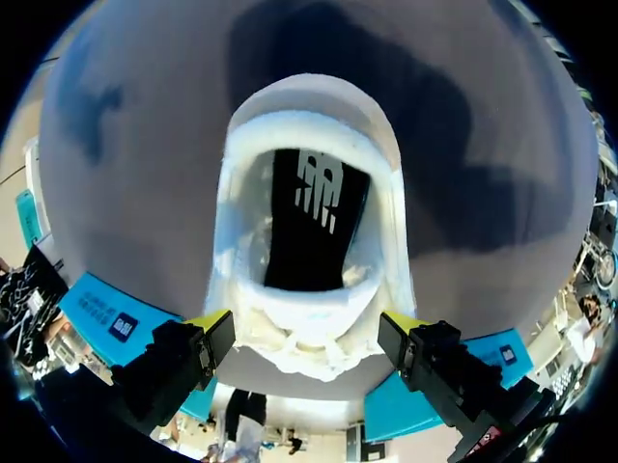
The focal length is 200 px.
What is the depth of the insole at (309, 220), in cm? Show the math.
Real size ≈ 5.7 cm
Opposite edges: (272, 218), (357, 224)
Size in pixels = √((357 - 272)² + (224 - 218)²) = 85 px
Distance from the camera = focal length · real size / size in pixels = 200 · 5.7 / 85 = 13.4 cm
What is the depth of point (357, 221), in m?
0.126
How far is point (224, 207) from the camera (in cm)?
9.2
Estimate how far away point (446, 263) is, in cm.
19.5
